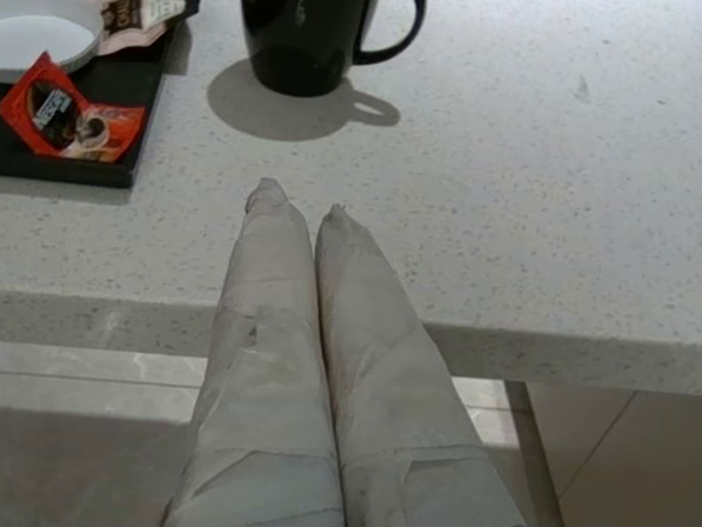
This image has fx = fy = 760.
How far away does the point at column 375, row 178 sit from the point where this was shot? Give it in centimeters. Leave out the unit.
44.4

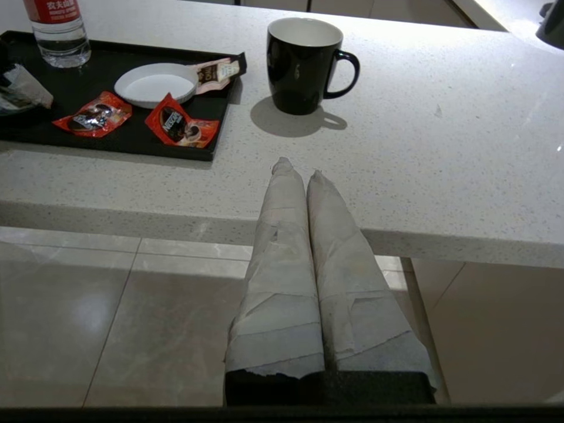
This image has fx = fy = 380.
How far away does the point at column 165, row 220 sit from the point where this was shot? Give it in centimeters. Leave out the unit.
34.7

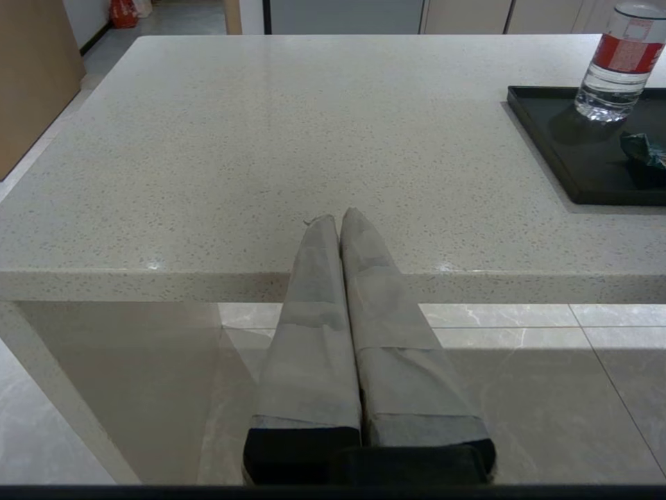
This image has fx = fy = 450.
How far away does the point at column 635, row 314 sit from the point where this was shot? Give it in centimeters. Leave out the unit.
145.7

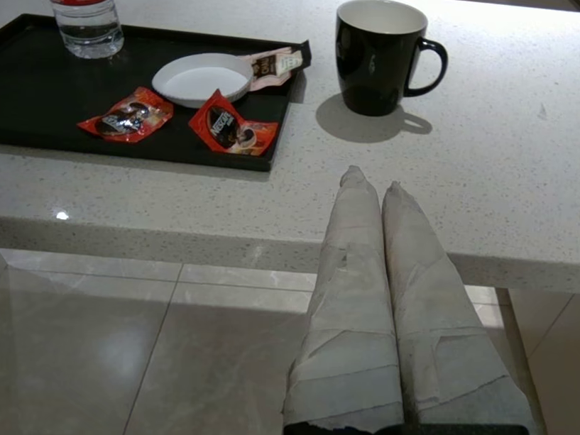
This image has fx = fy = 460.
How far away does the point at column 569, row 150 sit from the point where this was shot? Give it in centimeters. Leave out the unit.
45.2

